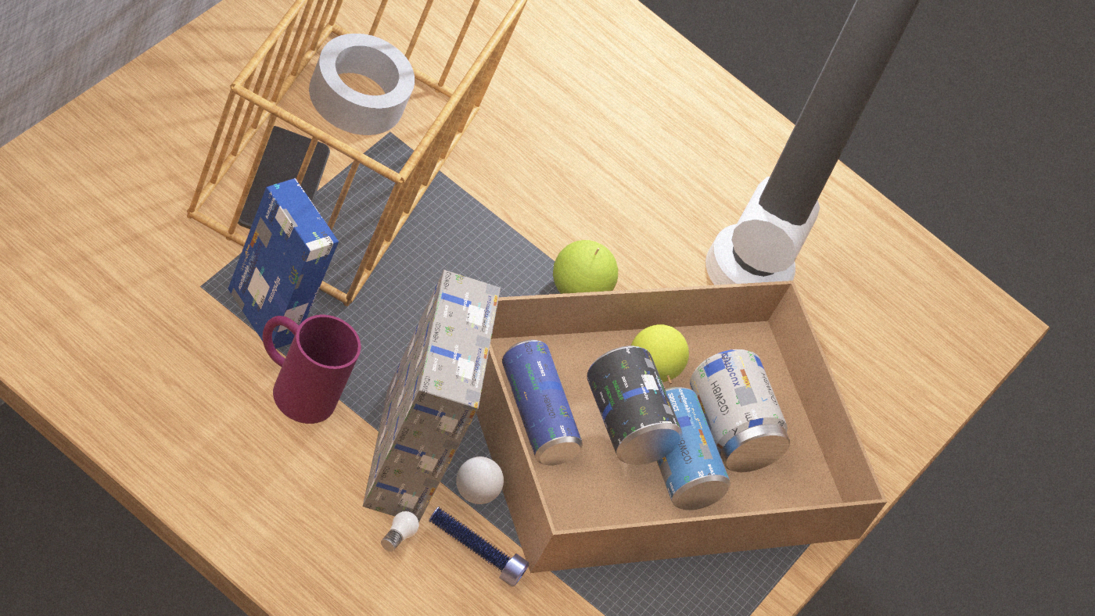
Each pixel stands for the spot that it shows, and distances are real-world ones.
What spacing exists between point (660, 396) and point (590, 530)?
182 millimetres

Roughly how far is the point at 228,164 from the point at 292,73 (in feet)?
0.546

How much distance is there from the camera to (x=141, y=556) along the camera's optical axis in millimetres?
3440

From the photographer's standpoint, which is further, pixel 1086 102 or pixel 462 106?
pixel 1086 102

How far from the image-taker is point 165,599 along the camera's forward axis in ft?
11.195

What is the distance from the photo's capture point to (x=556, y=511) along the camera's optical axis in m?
2.884

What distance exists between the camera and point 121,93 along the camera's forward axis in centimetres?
304.8

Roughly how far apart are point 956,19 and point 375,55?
5.563ft

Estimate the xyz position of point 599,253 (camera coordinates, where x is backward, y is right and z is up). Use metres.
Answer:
(-3.038, 0.058, 0.061)

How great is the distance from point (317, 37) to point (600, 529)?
0.720m

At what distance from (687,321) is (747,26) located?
140.4cm

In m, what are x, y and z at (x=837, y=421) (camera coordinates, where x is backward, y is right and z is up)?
(-3.020, 0.321, -0.126)

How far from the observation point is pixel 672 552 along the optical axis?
288.8 cm

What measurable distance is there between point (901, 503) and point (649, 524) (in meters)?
1.149

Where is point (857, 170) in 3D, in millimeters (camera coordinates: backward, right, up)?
(-4286, 488, 217)

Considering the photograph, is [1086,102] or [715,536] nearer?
[715,536]

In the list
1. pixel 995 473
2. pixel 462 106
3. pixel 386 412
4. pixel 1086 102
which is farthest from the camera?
pixel 1086 102

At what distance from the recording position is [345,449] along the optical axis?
285.0 centimetres

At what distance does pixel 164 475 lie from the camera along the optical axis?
275.8cm

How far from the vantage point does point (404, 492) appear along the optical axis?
2784 millimetres

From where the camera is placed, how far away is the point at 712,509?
2954 mm

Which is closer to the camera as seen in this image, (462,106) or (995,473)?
(462,106)

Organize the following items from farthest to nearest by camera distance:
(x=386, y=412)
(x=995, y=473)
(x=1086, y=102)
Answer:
(x=1086, y=102) → (x=995, y=473) → (x=386, y=412)
